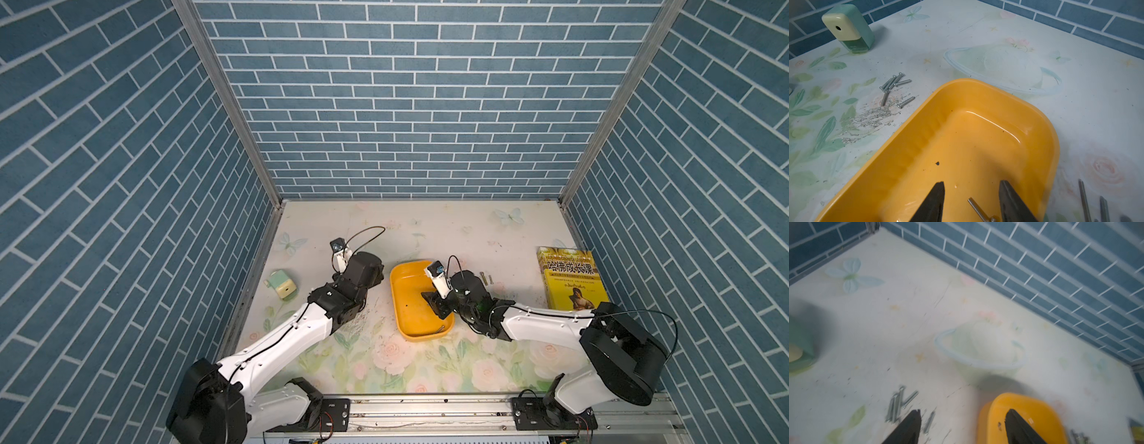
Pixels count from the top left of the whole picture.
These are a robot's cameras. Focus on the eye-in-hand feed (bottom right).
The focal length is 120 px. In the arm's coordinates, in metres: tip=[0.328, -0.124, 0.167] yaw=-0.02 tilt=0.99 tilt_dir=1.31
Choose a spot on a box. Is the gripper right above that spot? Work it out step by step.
Box: at (1028, 406)
Spot straight below the gripper: (932, 410)
Error right in the image ≈ 0.189 m
Error up in the image ≈ 0.007 m
Image right, in the arm's axes = (cos(yaw), sin(yaw)) = (cos(-0.02), sin(-0.02)) = (1.000, -0.020)
Image up, in the arm's axes = (-sin(yaw), cos(yaw)) = (0.020, 1.000)
Move = error right · image right + error up · image up = 0.189 · (1.000, -0.020) + 0.007 · (0.020, 1.000) = (0.189, 0.003) m
New position = tip + move = (0.328, -0.124) + (0.189, 0.003) = (0.517, -0.121) m
Distance to move = √(0.189² + 0.003²) = 0.189 m
Lined up (within 0.02 m)? 0.189 ≥ 0.02, so no
